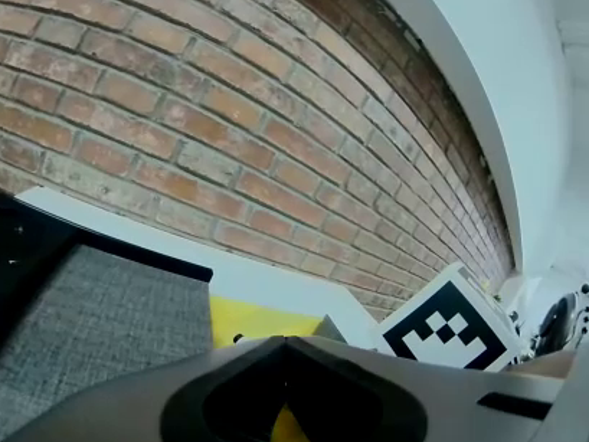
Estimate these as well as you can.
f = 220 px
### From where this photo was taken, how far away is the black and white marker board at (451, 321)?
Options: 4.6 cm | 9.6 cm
9.6 cm

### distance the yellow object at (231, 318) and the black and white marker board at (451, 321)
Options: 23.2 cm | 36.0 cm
23.2 cm

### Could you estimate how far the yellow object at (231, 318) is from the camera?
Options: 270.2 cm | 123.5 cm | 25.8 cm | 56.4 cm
25.8 cm

